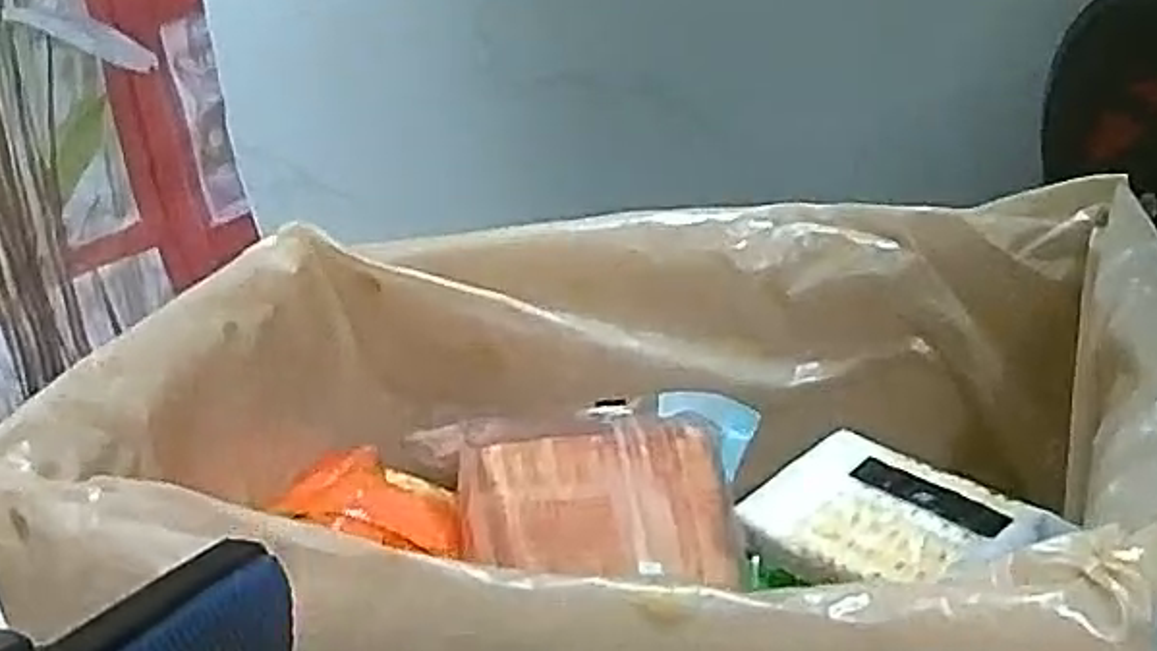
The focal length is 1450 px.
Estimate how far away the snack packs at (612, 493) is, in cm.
42.9
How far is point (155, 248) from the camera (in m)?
0.91
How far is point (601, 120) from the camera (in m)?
1.43
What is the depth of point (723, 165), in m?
1.52
